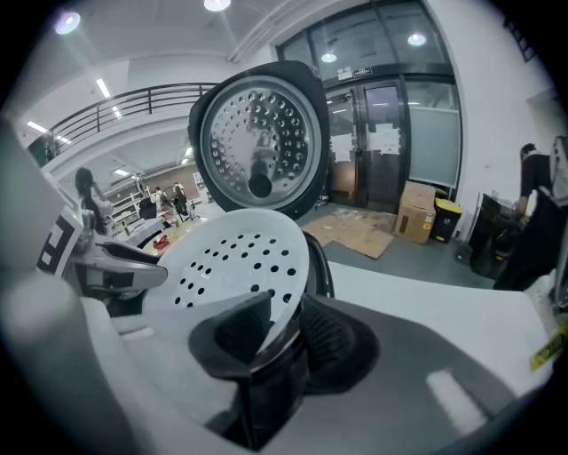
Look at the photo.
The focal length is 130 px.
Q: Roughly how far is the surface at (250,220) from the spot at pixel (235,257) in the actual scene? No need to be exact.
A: Roughly 5 cm in a straight line.
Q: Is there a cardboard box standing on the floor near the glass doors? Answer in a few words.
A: Yes, there is.
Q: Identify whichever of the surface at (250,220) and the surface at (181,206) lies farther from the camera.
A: That's the surface at (181,206).
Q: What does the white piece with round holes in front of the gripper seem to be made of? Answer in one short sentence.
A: It seems to be made of plastic.
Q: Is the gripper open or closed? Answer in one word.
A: Open
